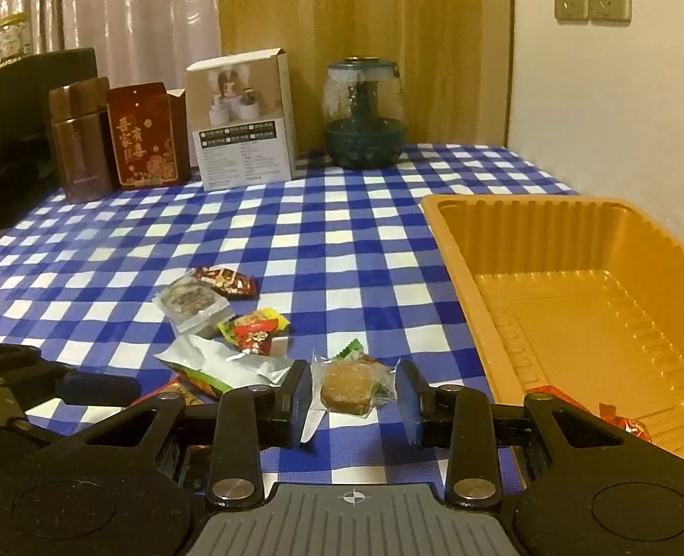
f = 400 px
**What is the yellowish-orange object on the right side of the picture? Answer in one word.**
Tray

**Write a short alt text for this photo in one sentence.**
A black robotic gripper reaches toward wrapped snacks on a checkered table.

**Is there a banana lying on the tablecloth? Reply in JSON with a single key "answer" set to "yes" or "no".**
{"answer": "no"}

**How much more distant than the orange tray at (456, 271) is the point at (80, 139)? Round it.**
12 inches

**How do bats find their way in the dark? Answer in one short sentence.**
Many bats use echolocation, making calls and listening for the echoes.

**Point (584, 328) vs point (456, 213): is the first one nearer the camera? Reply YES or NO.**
YES

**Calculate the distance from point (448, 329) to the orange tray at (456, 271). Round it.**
3 inches

